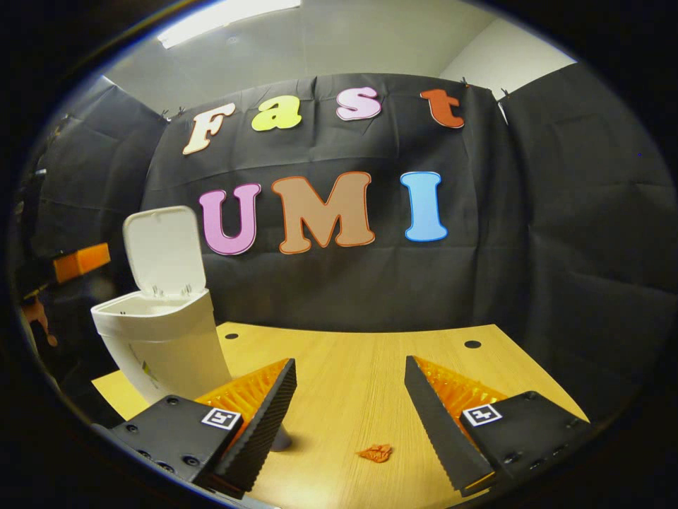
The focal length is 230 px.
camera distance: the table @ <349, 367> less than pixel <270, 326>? Yes
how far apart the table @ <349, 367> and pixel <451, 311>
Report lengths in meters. 0.461 m
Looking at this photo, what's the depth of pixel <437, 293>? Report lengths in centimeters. 76.5 cm
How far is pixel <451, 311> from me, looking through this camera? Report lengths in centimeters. 75.5 cm
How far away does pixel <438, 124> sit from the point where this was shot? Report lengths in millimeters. 763 mm
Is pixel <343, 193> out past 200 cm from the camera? No
